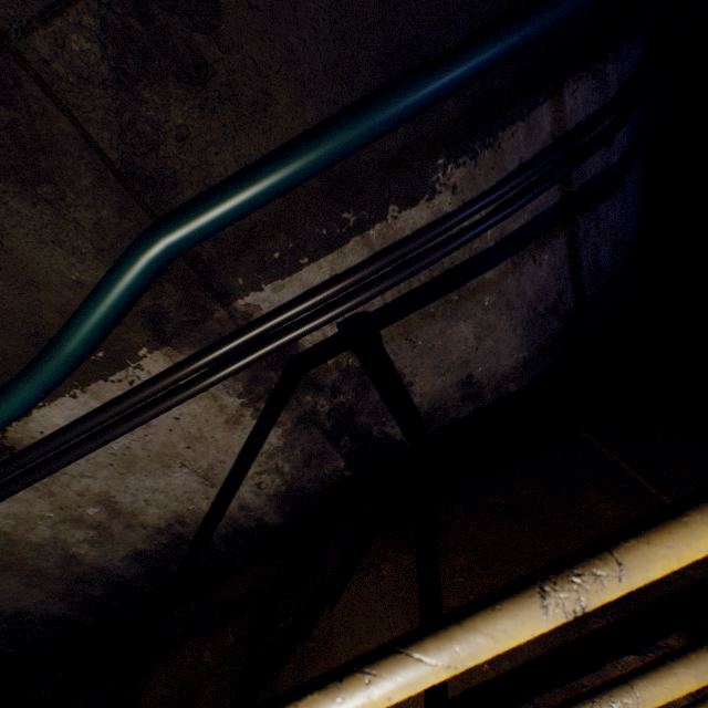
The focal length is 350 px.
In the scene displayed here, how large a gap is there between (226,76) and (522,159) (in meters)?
1.25

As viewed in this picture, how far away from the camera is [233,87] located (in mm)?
1158

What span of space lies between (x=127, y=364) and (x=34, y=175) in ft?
2.51

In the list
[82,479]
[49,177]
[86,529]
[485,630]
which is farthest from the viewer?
[86,529]

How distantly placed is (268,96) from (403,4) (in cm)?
52

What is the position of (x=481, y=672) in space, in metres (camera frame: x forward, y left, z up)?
(1.26, -0.45, -1.13)

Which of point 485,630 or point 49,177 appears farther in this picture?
point 49,177

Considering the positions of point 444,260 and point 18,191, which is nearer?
point 18,191

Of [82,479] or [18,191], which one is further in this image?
[82,479]

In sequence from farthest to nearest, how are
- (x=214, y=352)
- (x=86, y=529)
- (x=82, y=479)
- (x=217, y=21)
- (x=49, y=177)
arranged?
(x=86, y=529)
(x=82, y=479)
(x=214, y=352)
(x=49, y=177)
(x=217, y=21)

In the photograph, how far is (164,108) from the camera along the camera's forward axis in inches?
45.1

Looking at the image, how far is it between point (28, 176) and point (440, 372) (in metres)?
1.87

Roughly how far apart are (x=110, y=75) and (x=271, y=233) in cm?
65

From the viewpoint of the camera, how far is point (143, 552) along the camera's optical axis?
2.20 meters

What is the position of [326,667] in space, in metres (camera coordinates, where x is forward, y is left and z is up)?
(1.63, 0.12, -1.44)

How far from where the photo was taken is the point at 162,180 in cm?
125

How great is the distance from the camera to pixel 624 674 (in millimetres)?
628

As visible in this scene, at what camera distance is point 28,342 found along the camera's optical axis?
145cm

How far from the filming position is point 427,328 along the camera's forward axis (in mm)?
1808

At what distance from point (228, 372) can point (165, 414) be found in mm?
459

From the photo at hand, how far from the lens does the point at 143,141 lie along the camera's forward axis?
1.18m

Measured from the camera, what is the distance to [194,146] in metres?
1.22

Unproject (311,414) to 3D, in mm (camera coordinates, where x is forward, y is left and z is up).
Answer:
(1934, 233, -329)
